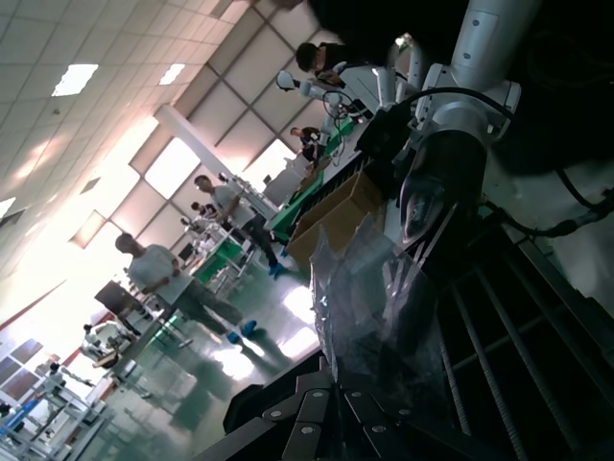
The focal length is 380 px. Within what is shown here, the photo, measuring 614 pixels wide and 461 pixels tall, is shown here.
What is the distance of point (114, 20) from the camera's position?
454.0cm

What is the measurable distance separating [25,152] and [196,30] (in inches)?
128.32

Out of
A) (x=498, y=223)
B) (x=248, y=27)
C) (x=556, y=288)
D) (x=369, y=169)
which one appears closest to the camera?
(x=556, y=288)

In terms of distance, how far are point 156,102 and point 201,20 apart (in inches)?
71.39

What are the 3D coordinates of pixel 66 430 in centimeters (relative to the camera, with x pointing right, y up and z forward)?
(-381.5, -322.6, 595.1)

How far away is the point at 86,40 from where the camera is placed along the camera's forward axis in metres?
4.413

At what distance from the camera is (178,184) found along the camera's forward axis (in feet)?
25.089

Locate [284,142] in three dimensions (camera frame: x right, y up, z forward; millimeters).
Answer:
(-420, 1734, 7601)

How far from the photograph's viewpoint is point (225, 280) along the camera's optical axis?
21.948 ft

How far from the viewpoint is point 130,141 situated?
24.475 feet

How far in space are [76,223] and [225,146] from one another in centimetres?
328.0

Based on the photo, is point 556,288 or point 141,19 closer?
point 556,288

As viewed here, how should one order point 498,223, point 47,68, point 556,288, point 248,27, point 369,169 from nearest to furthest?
point 556,288, point 498,223, point 369,169, point 47,68, point 248,27

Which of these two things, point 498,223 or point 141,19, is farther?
point 141,19

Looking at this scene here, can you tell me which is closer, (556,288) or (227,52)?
(556,288)

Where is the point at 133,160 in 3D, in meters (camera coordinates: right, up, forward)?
(-3.441, 1.361, 7.522)

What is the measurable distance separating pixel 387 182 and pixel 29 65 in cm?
448.7

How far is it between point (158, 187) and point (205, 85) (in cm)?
224.4

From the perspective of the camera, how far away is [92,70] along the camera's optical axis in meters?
4.911

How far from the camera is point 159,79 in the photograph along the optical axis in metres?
6.551

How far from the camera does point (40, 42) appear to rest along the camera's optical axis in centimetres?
388.7

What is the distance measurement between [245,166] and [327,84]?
16.592 feet

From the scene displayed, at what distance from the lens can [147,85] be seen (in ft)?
20.957
